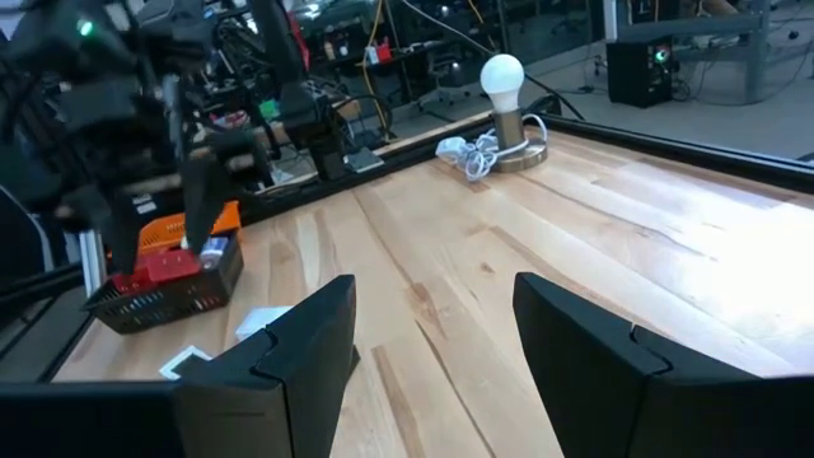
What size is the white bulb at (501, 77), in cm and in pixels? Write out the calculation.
Physical span ≈ 8.0 cm
Edges: (501, 54), (501, 112)
Span in the image = 112 − 54 = 58 px
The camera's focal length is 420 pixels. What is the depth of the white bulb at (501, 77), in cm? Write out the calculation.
Distance = focal length × physical span ÷ span in the image = 420 × 8.0 ÷ 58 = 57.9 cm
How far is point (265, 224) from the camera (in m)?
0.670
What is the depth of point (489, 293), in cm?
36.2
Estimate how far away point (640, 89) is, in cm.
310.0
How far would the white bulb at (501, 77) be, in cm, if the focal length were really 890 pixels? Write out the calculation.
Distance = focal length × physical span ÷ span in the image = 890 × 8.0 ÷ 58 = 122.8 cm
